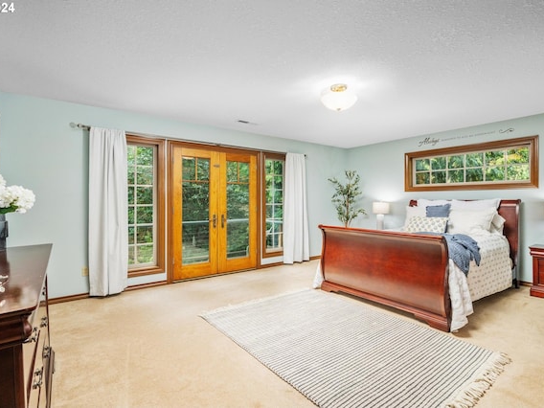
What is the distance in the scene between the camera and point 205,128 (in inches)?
188

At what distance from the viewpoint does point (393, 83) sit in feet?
9.98

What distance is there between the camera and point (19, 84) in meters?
3.15

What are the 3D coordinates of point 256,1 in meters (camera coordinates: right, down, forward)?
(-0.09, -1.19, 1.81)

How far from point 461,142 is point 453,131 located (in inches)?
8.8

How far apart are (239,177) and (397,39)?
3.41m

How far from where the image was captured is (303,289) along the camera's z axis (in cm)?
409

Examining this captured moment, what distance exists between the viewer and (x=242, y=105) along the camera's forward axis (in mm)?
3781

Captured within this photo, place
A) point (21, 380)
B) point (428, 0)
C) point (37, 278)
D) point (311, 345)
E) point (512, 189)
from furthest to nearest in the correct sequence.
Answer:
point (512, 189) > point (311, 345) > point (428, 0) > point (37, 278) > point (21, 380)

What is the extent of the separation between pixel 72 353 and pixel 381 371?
2.35 m

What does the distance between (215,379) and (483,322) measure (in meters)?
2.60

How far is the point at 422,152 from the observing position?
5.39 metres

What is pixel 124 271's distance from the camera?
401 centimetres

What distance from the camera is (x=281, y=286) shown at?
4.28 metres

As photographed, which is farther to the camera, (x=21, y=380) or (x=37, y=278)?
(x=37, y=278)

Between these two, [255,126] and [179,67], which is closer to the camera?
[179,67]

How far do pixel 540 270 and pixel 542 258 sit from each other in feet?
0.51

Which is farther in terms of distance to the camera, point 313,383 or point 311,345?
point 311,345

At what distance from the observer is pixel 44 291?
1.81 metres

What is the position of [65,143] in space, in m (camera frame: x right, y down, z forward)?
(-2.45, -0.72, 3.70)

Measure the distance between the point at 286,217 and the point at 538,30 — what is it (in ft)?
13.9

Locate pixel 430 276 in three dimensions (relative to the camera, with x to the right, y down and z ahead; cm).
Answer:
(150, 69, 288)

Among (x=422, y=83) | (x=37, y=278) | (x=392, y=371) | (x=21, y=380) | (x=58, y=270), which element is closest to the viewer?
(x=21, y=380)
